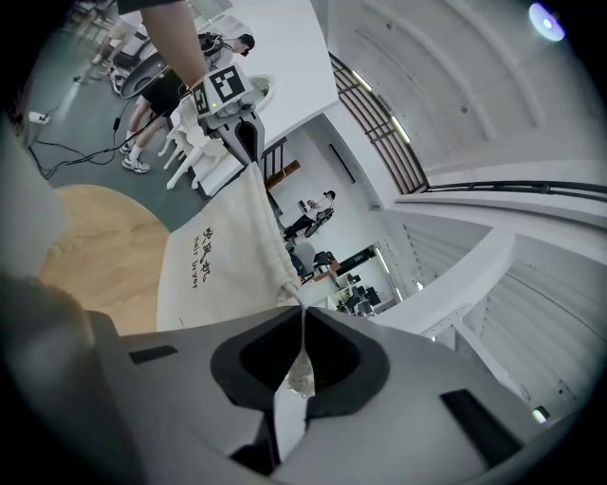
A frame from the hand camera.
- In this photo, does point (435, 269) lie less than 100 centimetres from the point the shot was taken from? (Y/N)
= N
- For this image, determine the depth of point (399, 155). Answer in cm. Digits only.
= 256.2
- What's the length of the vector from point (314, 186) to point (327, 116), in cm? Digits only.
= 176.4
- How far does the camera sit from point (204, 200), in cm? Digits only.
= 162.3
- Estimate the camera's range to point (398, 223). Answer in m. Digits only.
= 2.808
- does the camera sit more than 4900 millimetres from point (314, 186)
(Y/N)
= N
